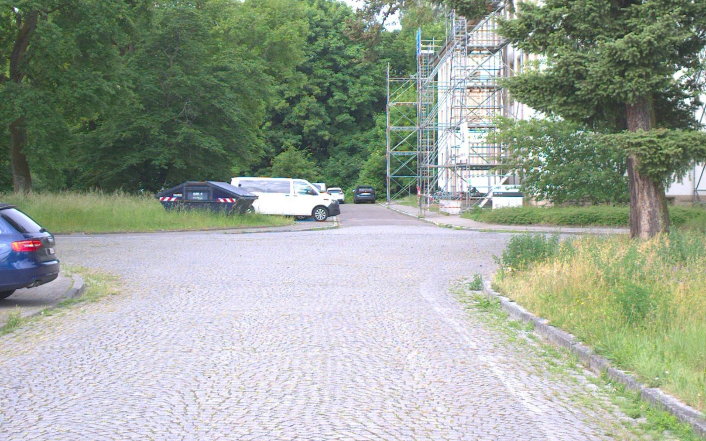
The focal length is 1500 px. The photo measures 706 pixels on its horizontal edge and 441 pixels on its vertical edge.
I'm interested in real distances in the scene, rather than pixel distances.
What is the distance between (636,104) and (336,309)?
9.42 m

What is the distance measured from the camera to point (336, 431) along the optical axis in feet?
31.0

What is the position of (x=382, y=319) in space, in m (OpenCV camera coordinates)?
(0.36, 1.19, 18.10)

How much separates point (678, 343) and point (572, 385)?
114cm

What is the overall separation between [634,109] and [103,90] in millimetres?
43789

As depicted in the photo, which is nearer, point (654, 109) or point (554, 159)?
point (654, 109)

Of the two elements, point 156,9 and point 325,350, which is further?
point 156,9

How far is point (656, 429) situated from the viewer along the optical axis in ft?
34.1

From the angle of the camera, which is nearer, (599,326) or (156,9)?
(599,326)

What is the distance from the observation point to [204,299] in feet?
71.1

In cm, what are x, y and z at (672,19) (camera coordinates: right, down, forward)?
(557, -348, 2612)

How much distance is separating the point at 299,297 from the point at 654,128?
9.18 m

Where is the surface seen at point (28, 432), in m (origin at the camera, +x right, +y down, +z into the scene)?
(-2.03, 1.31, 9.31)

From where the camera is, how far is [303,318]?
1782cm

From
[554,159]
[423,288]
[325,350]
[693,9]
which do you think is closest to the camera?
[325,350]

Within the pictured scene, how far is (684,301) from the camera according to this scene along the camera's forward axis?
15.9 m

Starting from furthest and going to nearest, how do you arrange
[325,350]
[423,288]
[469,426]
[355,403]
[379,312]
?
[423,288]
[379,312]
[325,350]
[355,403]
[469,426]

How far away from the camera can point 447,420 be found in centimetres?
1023

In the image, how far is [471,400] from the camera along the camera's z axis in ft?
36.6

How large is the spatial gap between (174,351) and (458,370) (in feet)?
9.47

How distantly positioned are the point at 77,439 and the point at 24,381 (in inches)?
123

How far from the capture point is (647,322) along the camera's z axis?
1358 centimetres

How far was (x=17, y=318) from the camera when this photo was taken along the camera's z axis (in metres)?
18.8
